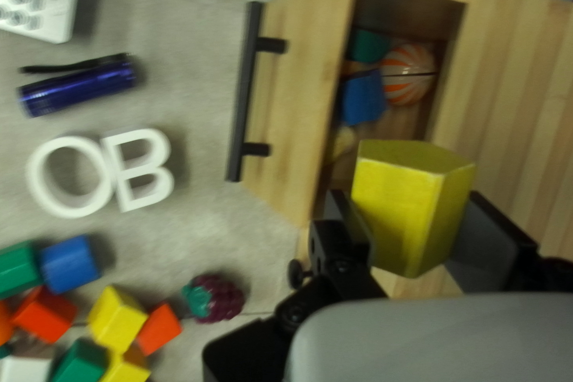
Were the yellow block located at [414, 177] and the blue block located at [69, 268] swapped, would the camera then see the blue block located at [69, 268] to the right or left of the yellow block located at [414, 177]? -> Right.
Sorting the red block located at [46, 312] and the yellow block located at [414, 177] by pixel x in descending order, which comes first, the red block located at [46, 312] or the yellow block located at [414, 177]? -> The yellow block.
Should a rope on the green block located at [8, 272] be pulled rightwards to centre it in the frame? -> Yes.
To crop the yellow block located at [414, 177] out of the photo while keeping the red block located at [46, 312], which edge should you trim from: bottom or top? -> Top.
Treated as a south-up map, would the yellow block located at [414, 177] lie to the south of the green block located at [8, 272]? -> Yes.
